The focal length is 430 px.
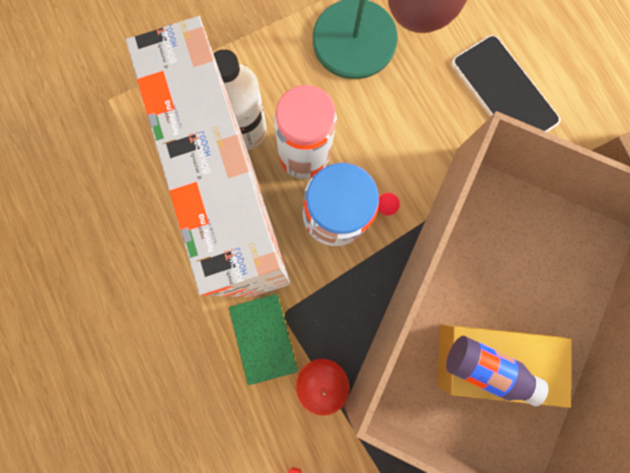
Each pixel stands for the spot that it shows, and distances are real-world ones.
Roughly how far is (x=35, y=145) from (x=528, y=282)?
1.608 metres

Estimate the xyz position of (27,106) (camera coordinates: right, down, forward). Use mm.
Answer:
(-1046, -472, 1495)

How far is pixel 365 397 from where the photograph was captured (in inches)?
18.70

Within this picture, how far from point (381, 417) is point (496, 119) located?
1.253 ft

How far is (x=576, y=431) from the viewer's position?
1.753 ft

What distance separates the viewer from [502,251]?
0.590 m

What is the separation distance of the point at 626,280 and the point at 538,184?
0.520ft

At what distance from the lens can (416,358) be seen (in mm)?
565

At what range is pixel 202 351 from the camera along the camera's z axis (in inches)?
55.02

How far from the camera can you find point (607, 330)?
1.843ft

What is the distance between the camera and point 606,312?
580 mm

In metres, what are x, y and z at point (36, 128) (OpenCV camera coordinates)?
(-1.007, -0.390, 1.485)

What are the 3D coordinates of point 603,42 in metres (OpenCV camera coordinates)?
(0.408, -0.275, 0.642)

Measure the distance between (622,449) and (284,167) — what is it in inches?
19.15

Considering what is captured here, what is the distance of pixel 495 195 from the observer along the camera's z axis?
0.601m

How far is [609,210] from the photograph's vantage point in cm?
58.3
